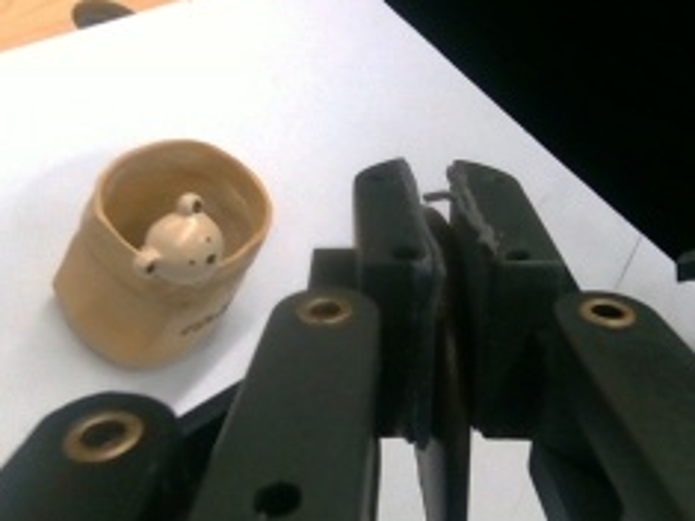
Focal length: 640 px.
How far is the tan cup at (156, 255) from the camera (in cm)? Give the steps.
Physical size ≈ 10.8 cm
Edges: (104, 357), (215, 145)
Apparent size = √((215 - 104)² + (357 - 145)²) = 239 px
Depth = focal length × physical size / apparent size = 640 × 10.8 / 239 = 28.9 cm
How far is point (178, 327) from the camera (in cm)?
28.0
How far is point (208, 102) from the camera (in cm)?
42.2
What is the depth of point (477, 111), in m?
0.584
